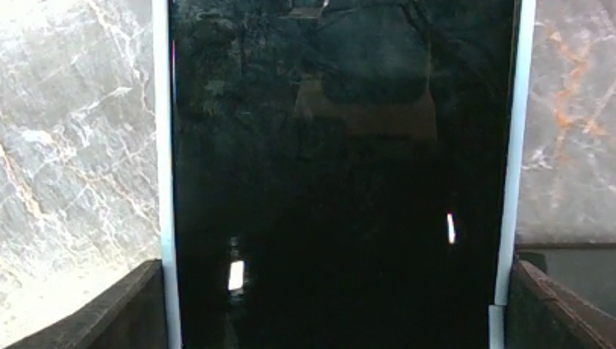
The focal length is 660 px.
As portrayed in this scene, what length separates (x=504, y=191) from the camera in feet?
0.43

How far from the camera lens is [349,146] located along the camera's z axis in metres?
0.13

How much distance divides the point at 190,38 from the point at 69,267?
0.547 feet

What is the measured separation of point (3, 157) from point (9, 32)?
0.05 metres

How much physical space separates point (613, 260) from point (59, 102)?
24.9 cm

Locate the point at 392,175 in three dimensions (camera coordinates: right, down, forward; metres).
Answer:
(0.017, 0.000, 0.132)

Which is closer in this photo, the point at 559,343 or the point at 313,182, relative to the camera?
the point at 559,343

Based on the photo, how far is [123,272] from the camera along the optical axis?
0.27 meters

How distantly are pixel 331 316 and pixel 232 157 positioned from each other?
39 millimetres

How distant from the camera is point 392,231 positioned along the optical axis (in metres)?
0.13

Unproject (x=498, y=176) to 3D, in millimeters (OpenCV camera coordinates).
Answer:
(39, 1, 132)

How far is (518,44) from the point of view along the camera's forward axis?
128mm

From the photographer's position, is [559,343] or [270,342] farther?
[270,342]

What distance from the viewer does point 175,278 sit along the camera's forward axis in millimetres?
138

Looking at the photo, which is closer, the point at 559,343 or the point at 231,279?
the point at 559,343

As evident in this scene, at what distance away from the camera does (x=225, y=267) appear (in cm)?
13.7

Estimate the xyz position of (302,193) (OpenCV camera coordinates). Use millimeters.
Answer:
(-1, 4, 134)

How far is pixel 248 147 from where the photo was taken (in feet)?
0.43

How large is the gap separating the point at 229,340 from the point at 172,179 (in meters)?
0.04

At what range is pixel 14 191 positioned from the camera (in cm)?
25.9

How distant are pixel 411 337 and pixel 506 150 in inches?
1.74
